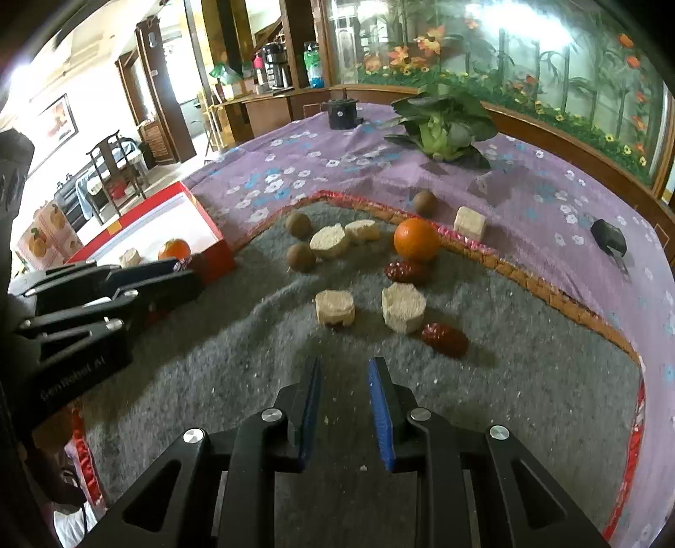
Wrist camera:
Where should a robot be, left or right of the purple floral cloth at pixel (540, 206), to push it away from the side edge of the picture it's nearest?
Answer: right
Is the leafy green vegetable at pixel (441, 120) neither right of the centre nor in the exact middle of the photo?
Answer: no
